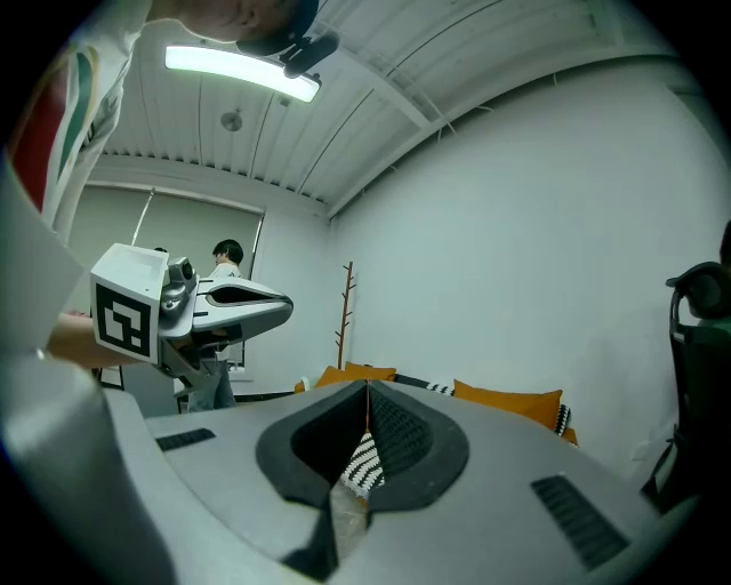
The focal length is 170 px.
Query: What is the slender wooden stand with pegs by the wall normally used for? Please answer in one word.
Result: Hanging
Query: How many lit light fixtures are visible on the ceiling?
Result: There is one lit light fixture visible on the ceiling.
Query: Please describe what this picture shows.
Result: The picture shows a fisheye view over a grey gripper in a white-walled room, with a person at the left next to another gripper bearing a black-and-white marker, another person standing in the background, and orange cushions along the wall.
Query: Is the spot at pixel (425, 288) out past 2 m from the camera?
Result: no
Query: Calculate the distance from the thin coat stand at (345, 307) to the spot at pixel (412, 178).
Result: My estimate is 1.36 m.
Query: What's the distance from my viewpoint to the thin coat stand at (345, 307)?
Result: It's 1.67 m away.
